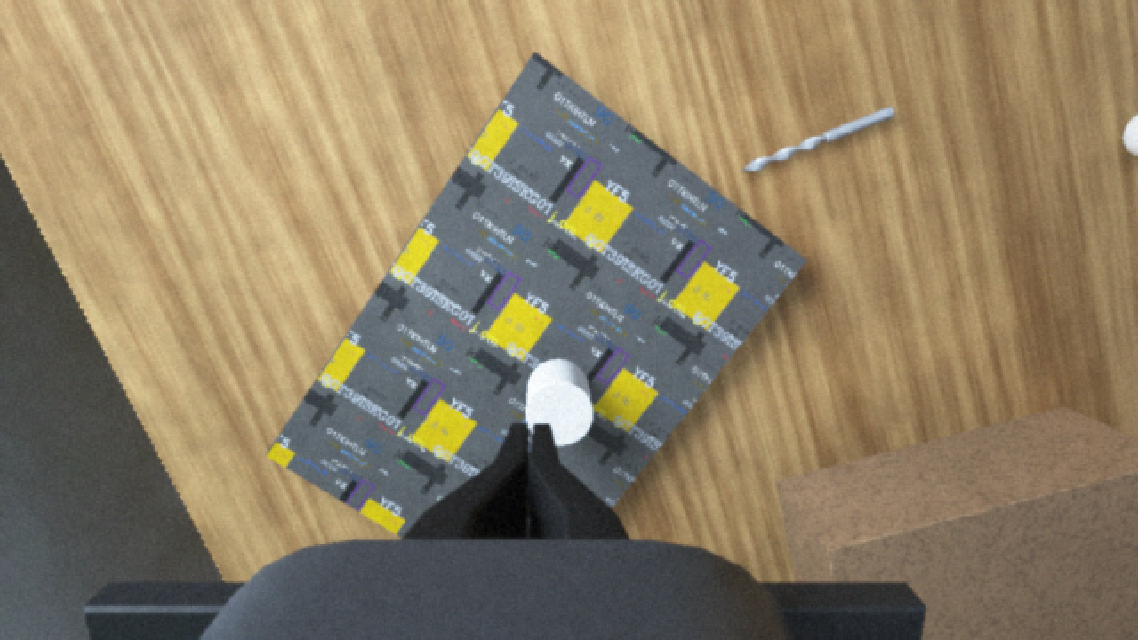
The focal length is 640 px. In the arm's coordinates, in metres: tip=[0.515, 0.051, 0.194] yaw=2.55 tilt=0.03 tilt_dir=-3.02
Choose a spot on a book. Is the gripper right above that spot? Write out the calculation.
Book: at (532, 290)
Where the gripper would land: (539, 315)
Error right in the image ≈ -0.003 m
Error up in the image ≈ 0.012 m
Image right, in the arm's axes = (cos(yaw), sin(yaw)) = (cos(2.55), sin(2.55)) = (-0.830, 0.558)
Image up, in the arm's axes = (-sin(yaw), cos(yaw)) = (-0.558, -0.830)
Move = error right × image right + error up × image up = -0.003 × (-0.830, 0.558) + 0.012 × (-0.558, -0.830) = (-0.004, -0.012) m
New position = tip + move = (0.515, 0.051) + (-0.004, -0.012) = (0.511, 0.039) m
Distance to move = √((-0.004)² + (-0.012)²) = 0.013 m
Lined up (within 0.02 m)? 0.013 < 0.02, so yes
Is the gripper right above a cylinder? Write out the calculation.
Cylinder: at (560, 400)
Where the gripper would land: (539, 315)
Error right in the image ≈ 0.010 m
Error up in the image ≈ -0.031 m
Image right, in the arm's axes = (cos(yaw), sin(yaw)) = (cos(2.55), sin(2.55)) = (-0.830, 0.558)
Image up, in the arm's axes = (-sin(yaw), cos(yaw)) = (-0.558, -0.830)
Move = error right × image right + error up × image up = 0.010 × (-0.830, 0.558) + (-0.031) × (-0.558, -0.830) = (0.009, 0.031) m
New position = tip + move = (0.515, 0.051) + (0.009, 0.031) = (0.524, 0.082) m
Distance to move = √(0.009² + 0.031²) = 0.032 m
Lined up (within 0.02 m)? 0.032 ≥ 0.02, so no
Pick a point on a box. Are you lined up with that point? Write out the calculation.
Box: at (985, 528)
Where the gripper would land: (539, 315)
Error right in the image ≈ 0.199 m
Error up in the image ≈ -0.085 m
Image right, in the arm's axes = (cos(yaw), sin(yaw)) = (cos(2.55), sin(2.55)) = (-0.830, 0.558)
Image up, in the arm's axes = (-sin(yaw), cos(yaw)) = (-0.558, -0.830)
Move = error right × image right + error up × image up = 0.199 × (-0.830, 0.558) + (-0.085) × (-0.558, -0.830) = (-0.118, 0.182) m
New position = tip + move = (0.515, 0.051) + (-0.118, 0.182) = (0.397, 0.233) m
Distance to move = √((-0.118)² + 0.182²) = 0.217 m
Lined up (within 0.02 m)? 0.217 ≥ 0.02, so no
